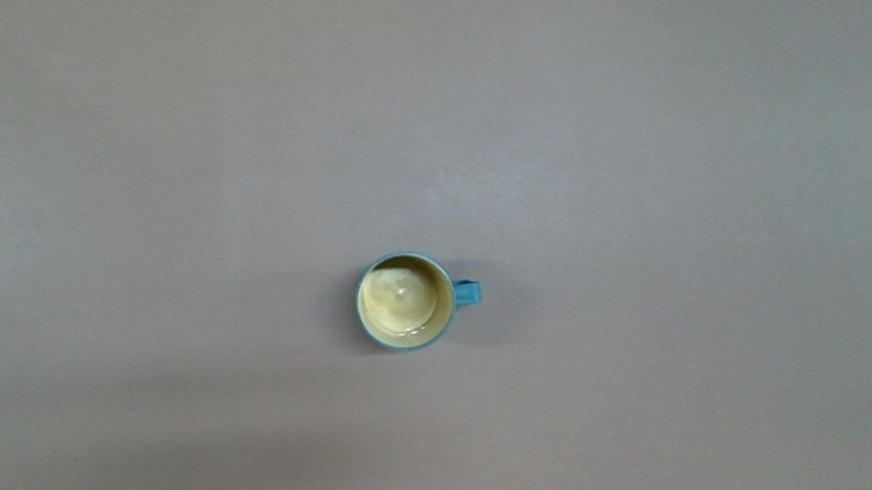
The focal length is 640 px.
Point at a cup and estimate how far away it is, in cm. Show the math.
Location: (408, 300)
Edge pixels: (362, 278), (449, 325)
Span in pixels = √((449 − 362)² + (325 − 278)²) = 99 px
True span ≈ 9.5 cm
Distance from the camera = focal length × true span / span in pixels = 640 × 9.5 / 99 = 61.4 cm
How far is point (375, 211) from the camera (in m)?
0.612
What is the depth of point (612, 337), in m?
0.627
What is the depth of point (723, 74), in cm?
61.2
